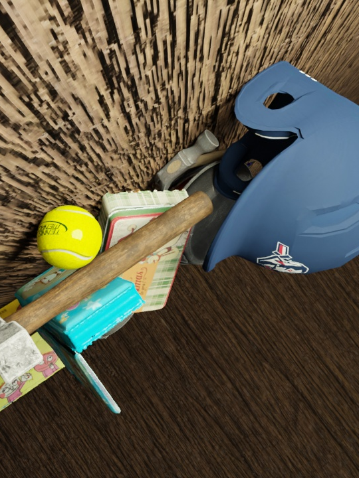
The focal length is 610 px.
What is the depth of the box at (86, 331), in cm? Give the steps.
Opposite edges: (22, 286), (120, 411)
True size ≈ 19.3 cm
Apparent size = √((120 - 22)² + (411 - 286)²) = 159 px
Depth = focal length × true size / apparent size = 610 × 19.3 / 159 = 74.0 cm
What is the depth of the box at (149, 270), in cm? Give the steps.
Opposite edges: (145, 190), (145, 311)
True size ≈ 15.9 cm
Apparent size = 311 - 190 = 121 px
Depth = focal length × true size / apparent size = 610 × 15.9 / 121 = 80.2 cm
